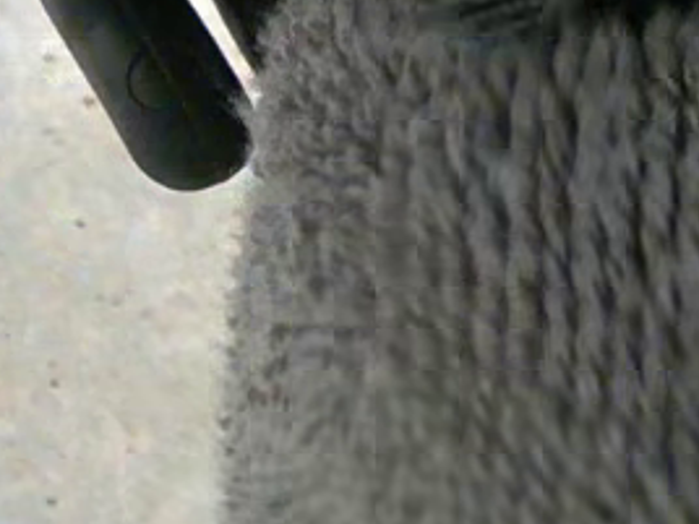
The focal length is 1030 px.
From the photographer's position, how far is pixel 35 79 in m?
0.651

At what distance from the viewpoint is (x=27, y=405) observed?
1.867 ft

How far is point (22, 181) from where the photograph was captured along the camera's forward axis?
2.043 ft

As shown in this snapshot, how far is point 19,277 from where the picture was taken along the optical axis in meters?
0.599

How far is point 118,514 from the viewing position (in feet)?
1.788

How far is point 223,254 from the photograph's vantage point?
1.960ft

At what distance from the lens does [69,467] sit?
0.555 meters

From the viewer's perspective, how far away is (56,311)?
0.590 meters

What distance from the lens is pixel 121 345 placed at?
0.580 meters
